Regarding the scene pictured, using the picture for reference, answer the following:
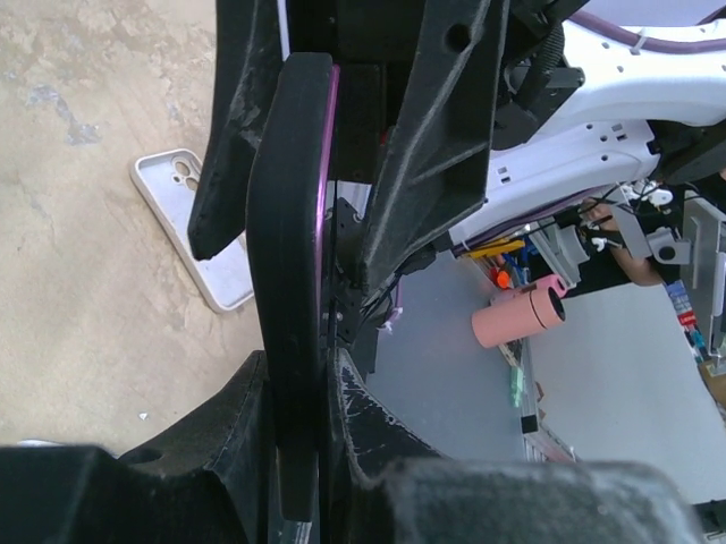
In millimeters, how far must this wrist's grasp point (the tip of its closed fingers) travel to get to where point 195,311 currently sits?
281

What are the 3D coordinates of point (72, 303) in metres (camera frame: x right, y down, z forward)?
(-0.199, 0.021, 0.317)

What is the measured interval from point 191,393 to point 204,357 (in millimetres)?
34

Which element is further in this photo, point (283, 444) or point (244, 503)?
point (283, 444)

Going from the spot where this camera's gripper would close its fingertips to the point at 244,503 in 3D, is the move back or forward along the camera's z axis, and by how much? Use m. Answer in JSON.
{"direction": "back", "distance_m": 0.074}

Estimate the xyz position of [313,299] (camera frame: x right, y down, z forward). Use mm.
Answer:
(-10, 5, 92)

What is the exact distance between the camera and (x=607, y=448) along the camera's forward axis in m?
2.437

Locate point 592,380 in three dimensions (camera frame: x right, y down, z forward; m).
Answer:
(1.201, 0.571, 2.638)

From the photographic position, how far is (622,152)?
44.9 centimetres

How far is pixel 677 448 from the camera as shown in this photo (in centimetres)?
230.7

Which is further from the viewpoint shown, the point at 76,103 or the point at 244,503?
the point at 76,103

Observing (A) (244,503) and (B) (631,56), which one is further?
(B) (631,56)

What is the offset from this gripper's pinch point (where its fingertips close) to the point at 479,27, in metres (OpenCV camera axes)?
(0.054, -0.102, 0.007)

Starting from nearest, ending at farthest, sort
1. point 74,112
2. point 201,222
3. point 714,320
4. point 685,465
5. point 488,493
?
point 488,493
point 201,222
point 74,112
point 714,320
point 685,465

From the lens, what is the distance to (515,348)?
93.2 centimetres

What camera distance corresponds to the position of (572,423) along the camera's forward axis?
2578 millimetres

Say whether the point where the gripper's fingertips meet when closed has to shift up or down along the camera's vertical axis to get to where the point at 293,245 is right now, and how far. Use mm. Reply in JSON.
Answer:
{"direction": "up", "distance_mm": 31}

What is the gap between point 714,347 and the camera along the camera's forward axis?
0.661 metres

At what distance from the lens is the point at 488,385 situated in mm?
805

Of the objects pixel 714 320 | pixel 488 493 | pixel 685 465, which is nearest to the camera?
pixel 488 493

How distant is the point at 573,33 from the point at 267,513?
13.53 inches

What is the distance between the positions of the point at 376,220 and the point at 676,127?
1.325 ft

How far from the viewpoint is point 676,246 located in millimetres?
791

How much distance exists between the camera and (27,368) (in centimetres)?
28.0

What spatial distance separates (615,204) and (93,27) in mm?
768

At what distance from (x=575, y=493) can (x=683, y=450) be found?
279.1 cm

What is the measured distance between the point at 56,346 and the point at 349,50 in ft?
0.851
